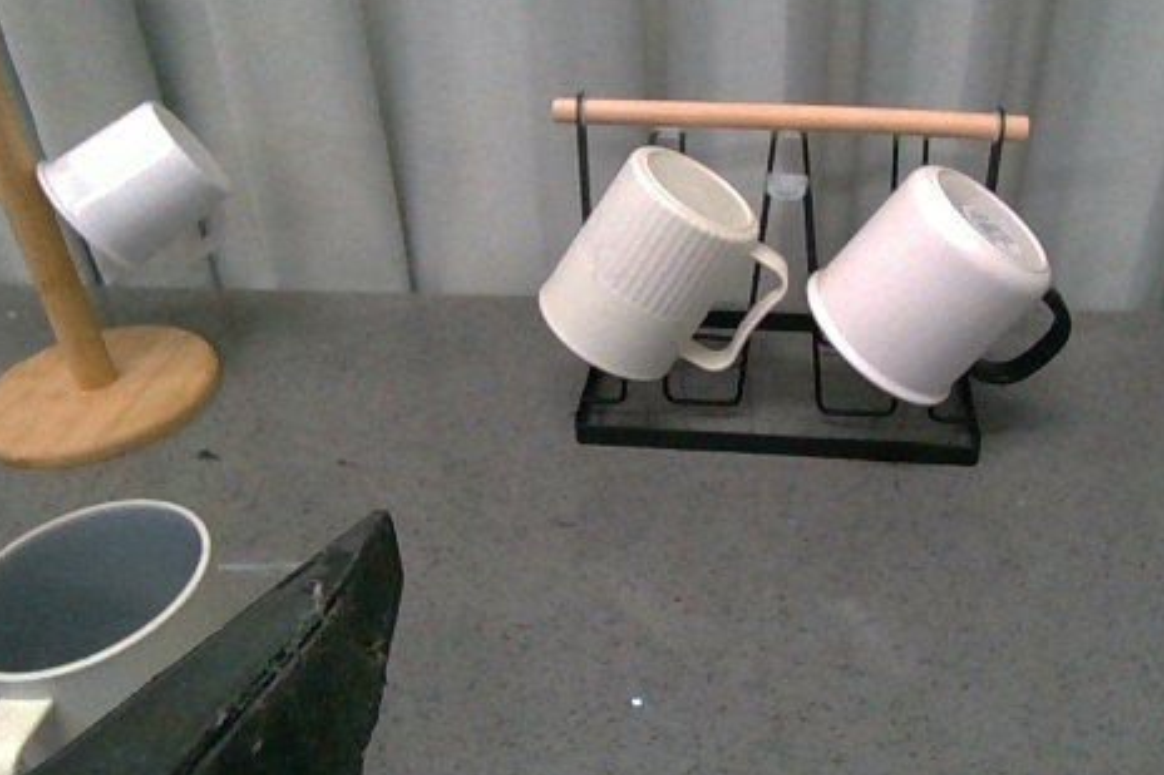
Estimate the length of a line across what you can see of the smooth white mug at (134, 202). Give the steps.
Real size ≈ 7.6 cm
Endpoints: (82, 234), (211, 156)
Apparent size = √((211 − 82)² + (234 − 156)²) = 151 px
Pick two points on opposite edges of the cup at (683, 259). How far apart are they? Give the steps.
Real size ≈ 11.5 cm
Endpoints: (608, 372), (732, 187)
Apparent size = √((732 − 608)² + (372 − 187)²) = 223 px
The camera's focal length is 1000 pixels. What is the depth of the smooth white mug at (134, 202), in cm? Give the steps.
Distance from the camera = focal length × real size / apparent size = 1000 × 7.6 / 151 = 50.3 cm
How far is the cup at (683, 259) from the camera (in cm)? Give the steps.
Distance from the camera = focal length × real size / apparent size = 1000 × 11.5 / 223 = 51.6 cm
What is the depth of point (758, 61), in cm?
61.9
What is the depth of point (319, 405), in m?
0.596
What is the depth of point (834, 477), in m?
0.539
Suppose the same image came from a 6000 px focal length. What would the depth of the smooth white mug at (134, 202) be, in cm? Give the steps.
Distance from the camera = focal length × real size / apparent size = 6000 × 7.6 / 151 = 302.0 cm
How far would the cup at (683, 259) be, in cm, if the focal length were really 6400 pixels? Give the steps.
Distance from the camera = focal length × real size / apparent size = 6400 × 11.5 / 223 = 330.0 cm
